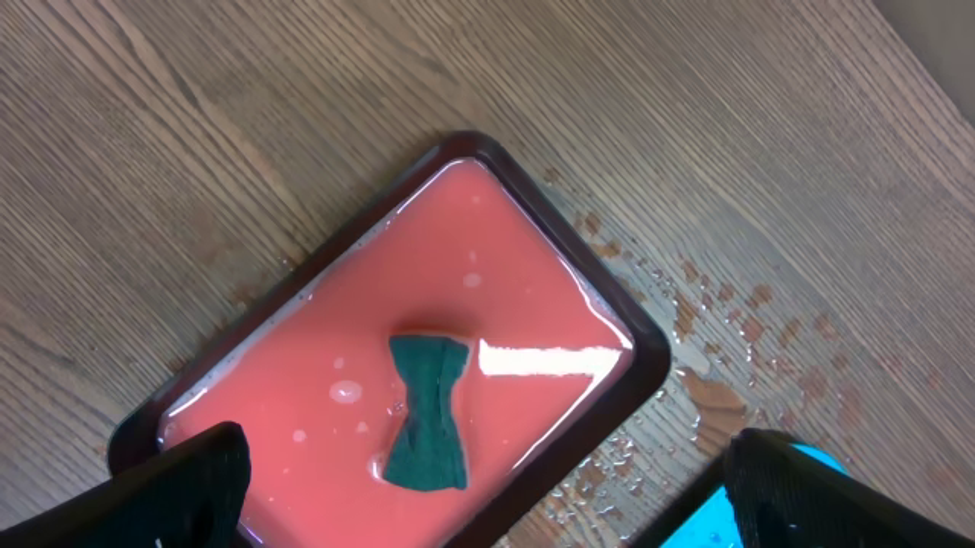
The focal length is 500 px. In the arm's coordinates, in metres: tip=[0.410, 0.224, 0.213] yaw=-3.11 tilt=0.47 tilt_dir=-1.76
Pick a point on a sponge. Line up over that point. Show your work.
Sponge: at (424, 465)
Spot straight below the gripper: (448, 335)
Offset right in the image: about -0.012 m
Offset up in the image: about -0.074 m
Image right, in the arm's axes = (cos(yaw), sin(yaw)) = (cos(-3.11), sin(-3.11)) = (-1.000, -0.032)
Image up, in the arm's axes = (-sin(yaw), cos(yaw)) = (0.032, -1.000)
Move = offset right * image right + offset up * image up = -0.012 * (-1.000, -0.032) + (-0.074) * (0.032, -1.000) = (0.010, 0.074) m
Target = tip + move = (0.410, 0.224) + (0.010, 0.074) = (0.420, 0.298) m
Length of the move = sqrt(0.010^2 + 0.074^2) = 0.075 m
Already lined up (within 0.02 m)? 0.075 >= 0.02, so no
